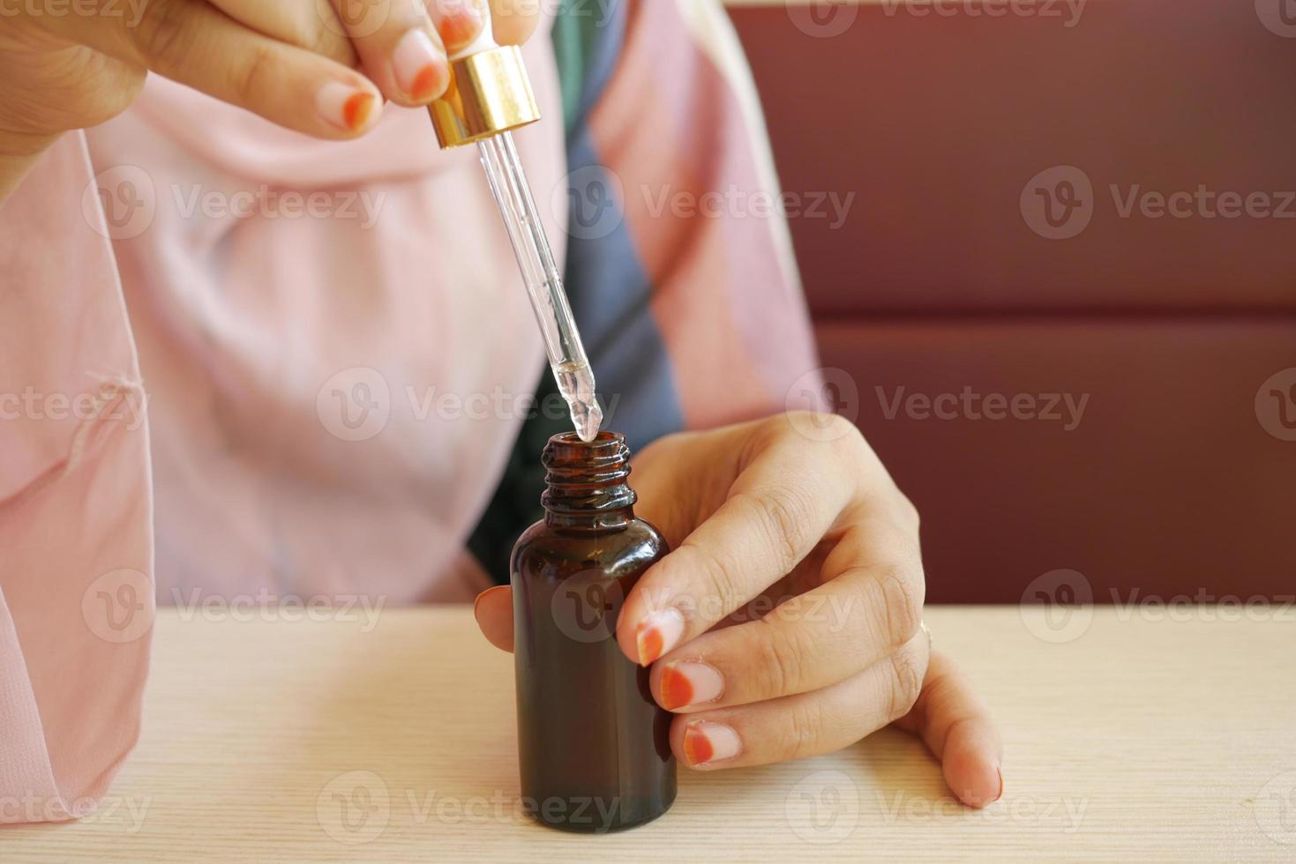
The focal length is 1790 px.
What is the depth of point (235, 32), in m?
0.317
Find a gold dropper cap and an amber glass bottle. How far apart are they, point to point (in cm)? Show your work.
Gold dropper cap: at (485, 97), depth ≈ 32.3 cm
Amber glass bottle: at (580, 651), depth ≈ 36.9 cm
Difference in the image plane ≈ 10.6 cm
Depth difference = 36.9 − 32.3 = 4.6 cm
Total distance = √(difference in the image plane² + depth difference²) = √(10.6² + 4.6²) = 11.6 cm
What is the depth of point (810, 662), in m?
0.387
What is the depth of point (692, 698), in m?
0.378
